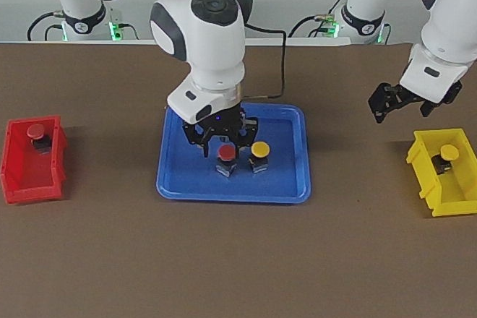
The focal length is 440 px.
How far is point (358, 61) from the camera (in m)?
1.208
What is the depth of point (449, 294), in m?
0.855
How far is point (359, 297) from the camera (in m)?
0.851
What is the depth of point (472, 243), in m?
0.916
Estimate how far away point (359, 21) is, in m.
1.298
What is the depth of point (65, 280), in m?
0.858
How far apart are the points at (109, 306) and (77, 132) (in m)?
0.420
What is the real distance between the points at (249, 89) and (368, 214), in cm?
42.3
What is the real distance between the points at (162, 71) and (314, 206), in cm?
52.6
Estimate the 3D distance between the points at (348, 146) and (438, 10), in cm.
48.6
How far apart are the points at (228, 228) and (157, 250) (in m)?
0.152
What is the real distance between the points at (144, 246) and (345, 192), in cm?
44.7
